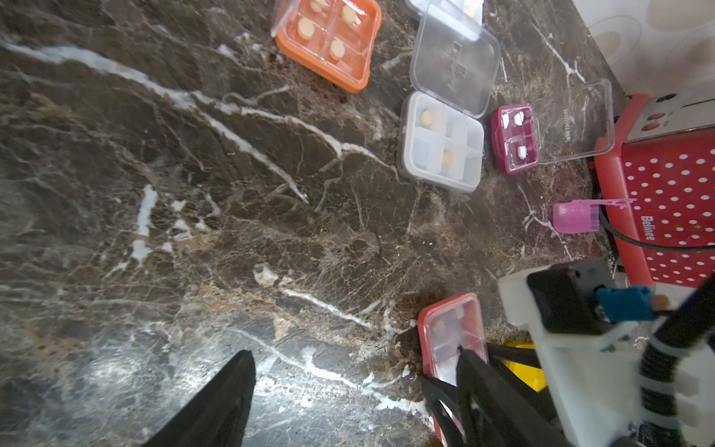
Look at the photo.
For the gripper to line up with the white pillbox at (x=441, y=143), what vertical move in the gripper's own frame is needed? up: 0.049 metres
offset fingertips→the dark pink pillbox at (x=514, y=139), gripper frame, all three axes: right: 0.183 metres, then up: 0.040 metres, then forward: 0.233 metres
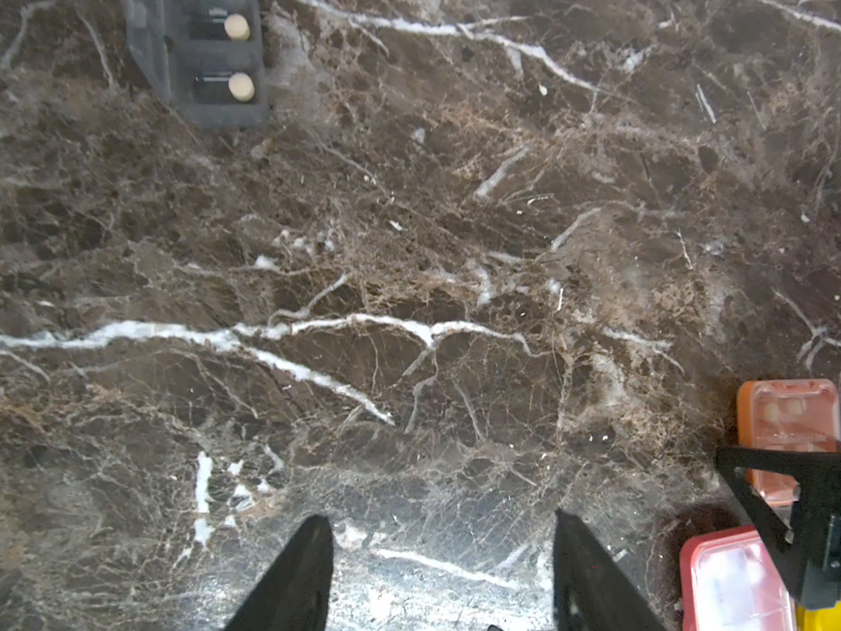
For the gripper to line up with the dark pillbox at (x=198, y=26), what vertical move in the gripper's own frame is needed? up: 0.110 metres
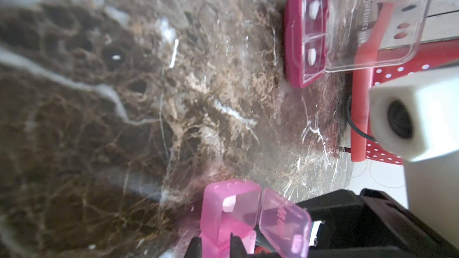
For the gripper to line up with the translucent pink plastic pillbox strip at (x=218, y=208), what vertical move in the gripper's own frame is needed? up: 0.020 metres
